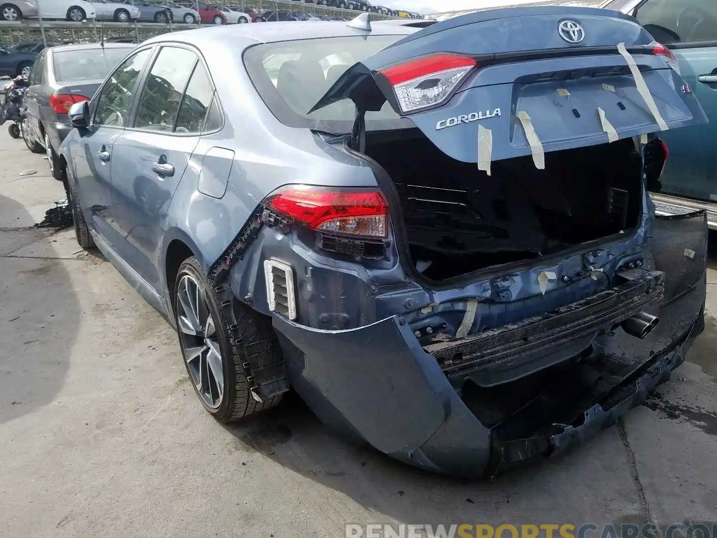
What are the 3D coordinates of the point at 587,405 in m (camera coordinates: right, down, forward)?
(0.88, 0.53, 2.36)

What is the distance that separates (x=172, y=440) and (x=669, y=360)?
87.0 inches

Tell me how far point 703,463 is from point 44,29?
1231 inches

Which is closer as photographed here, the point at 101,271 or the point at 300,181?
the point at 300,181

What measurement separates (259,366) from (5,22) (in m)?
30.0

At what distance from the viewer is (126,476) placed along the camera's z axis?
8.37ft

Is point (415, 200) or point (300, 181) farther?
point (415, 200)

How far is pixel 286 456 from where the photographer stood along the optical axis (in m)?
2.62

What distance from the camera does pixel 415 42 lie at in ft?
6.60

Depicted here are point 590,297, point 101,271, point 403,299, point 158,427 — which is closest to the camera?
point 403,299

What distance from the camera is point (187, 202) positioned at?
2611mm

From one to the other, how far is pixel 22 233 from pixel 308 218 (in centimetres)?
509

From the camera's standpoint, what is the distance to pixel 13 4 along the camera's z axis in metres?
24.5

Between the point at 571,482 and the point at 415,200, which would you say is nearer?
the point at 571,482

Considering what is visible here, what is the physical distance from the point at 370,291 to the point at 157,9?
32332 mm

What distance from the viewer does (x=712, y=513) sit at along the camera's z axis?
221cm

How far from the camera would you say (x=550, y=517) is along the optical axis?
7.31 feet

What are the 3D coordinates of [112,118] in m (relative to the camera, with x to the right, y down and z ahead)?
(-1.51, -0.93, 3.77)

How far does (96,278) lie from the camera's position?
474 cm

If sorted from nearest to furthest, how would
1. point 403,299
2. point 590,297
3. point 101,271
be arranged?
point 403,299 → point 590,297 → point 101,271

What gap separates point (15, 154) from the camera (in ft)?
32.7

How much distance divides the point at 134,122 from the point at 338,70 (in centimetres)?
134

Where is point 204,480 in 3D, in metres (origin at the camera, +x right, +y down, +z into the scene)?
(-0.63, 0.86, 2.50)
